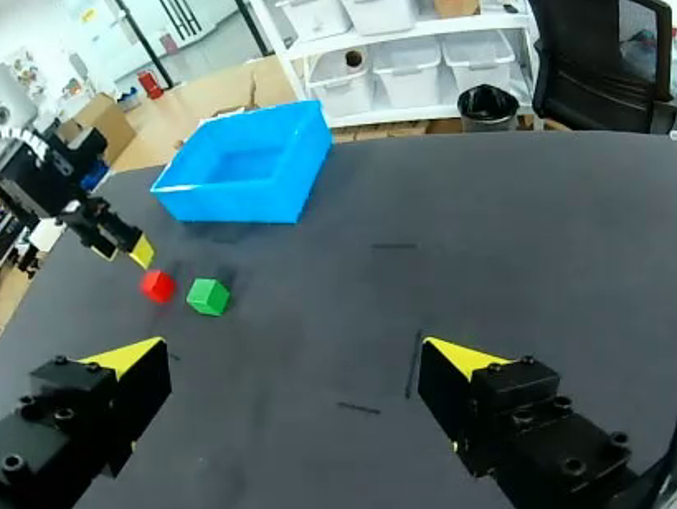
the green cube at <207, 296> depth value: 344 mm
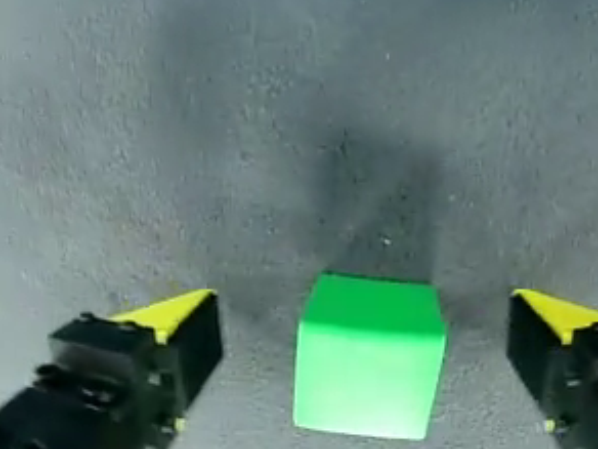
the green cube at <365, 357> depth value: 79 mm
